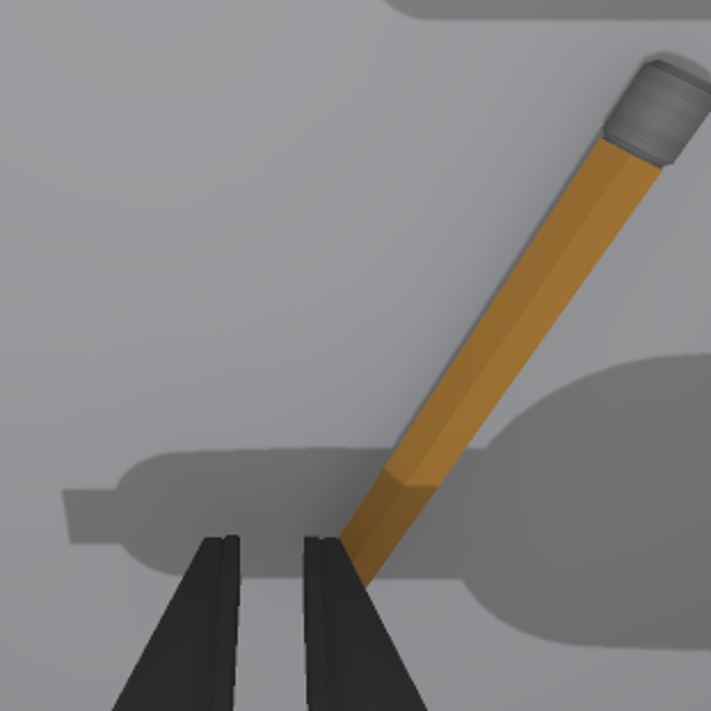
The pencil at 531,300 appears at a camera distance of 9.4 cm.
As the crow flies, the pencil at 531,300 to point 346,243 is 2.5 cm.
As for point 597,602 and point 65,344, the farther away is point 597,602.
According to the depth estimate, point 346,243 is 9.6 cm from the camera.
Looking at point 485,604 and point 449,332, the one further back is point 485,604.
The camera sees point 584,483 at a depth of 12.2 cm.
